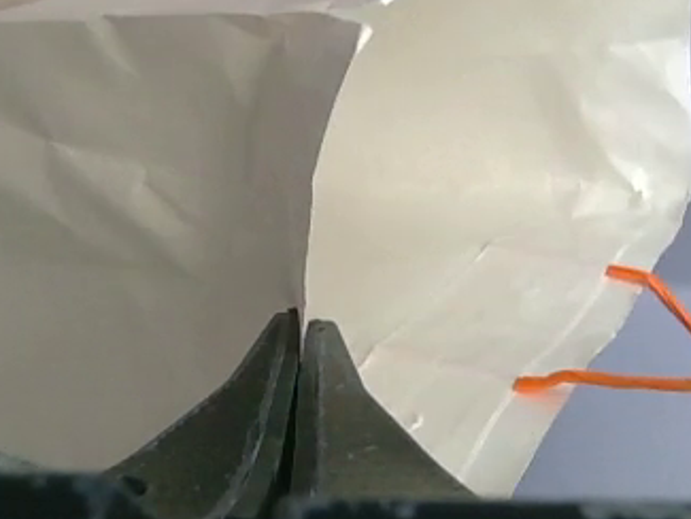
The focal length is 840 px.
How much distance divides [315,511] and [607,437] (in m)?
1.010

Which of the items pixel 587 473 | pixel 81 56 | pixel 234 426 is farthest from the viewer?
pixel 587 473

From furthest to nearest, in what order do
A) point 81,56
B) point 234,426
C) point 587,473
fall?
1. point 587,473
2. point 81,56
3. point 234,426

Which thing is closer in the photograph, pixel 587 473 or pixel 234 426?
pixel 234 426

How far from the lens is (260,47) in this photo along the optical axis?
0.145 metres

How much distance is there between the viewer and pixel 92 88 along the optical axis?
168 millimetres

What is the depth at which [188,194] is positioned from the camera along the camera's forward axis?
16.7cm

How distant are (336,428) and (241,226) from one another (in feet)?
0.251

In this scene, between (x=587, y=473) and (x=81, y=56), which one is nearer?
(x=81, y=56)

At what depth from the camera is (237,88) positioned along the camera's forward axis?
0.496ft

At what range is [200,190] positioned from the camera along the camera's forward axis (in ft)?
0.541

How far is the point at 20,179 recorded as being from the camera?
0.618 ft

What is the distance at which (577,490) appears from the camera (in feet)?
3.162

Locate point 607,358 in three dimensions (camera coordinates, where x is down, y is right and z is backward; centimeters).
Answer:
(12.1, 32.1, -102.7)

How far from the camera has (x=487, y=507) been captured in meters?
0.033

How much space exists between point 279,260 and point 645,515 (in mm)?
126

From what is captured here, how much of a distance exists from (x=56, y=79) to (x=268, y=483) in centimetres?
12.2

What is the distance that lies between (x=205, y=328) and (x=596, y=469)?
87.8 cm

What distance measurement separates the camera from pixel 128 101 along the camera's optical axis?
0.542ft

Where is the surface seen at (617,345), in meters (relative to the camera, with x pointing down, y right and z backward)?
(0.105, 0.334, -1.026)

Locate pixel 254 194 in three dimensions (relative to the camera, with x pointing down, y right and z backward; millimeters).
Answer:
(-12, -17, -157)

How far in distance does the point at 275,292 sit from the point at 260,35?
0.048 meters
